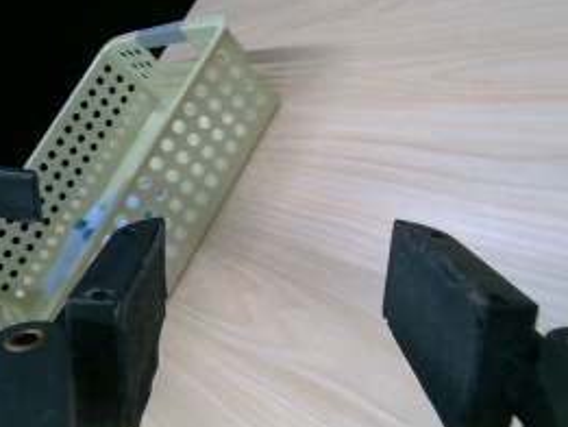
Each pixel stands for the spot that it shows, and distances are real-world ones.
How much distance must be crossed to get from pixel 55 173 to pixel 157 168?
0.22 metres

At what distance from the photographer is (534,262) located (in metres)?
0.22

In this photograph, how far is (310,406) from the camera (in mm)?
241

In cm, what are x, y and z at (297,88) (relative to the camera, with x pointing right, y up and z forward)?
(0.9, 10.0, 38.2)

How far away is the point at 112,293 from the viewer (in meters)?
0.07

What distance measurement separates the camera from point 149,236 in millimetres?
89

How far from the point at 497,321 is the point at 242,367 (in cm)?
22.6

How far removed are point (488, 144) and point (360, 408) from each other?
0.15 m

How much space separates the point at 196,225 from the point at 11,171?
15.7cm

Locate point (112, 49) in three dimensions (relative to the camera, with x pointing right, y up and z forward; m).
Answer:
(-0.172, 0.164, 0.456)

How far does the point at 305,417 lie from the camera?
0.24 meters

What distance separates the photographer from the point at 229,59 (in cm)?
33.5

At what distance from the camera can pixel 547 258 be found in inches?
8.46

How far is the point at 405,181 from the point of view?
27.6 centimetres

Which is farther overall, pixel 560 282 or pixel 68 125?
pixel 68 125

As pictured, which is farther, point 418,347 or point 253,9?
point 253,9

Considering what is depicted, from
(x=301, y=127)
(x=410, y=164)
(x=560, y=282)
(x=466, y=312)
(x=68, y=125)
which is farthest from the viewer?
(x=68, y=125)

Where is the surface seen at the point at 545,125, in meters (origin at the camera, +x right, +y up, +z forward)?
(0.126, 0.043, 0.246)

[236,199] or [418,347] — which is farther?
[236,199]

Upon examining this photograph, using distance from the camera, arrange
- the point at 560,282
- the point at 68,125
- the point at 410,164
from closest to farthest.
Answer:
the point at 560,282 → the point at 410,164 → the point at 68,125

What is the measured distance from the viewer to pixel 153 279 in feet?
0.28

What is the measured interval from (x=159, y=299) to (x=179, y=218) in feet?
0.82

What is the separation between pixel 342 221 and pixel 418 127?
0.233 feet
